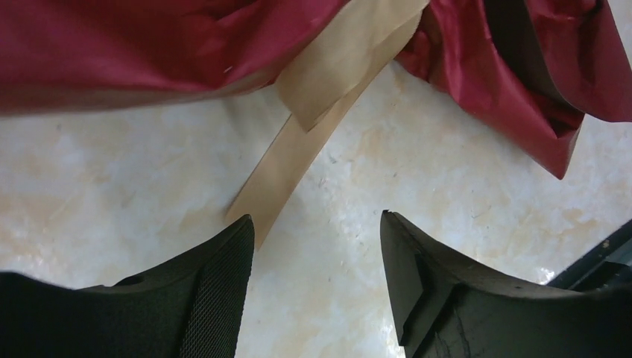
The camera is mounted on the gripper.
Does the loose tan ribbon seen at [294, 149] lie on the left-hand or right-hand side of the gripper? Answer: Left, I think.
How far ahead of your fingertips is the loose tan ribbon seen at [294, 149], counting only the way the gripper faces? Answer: Estimated 5.5 centimetres.
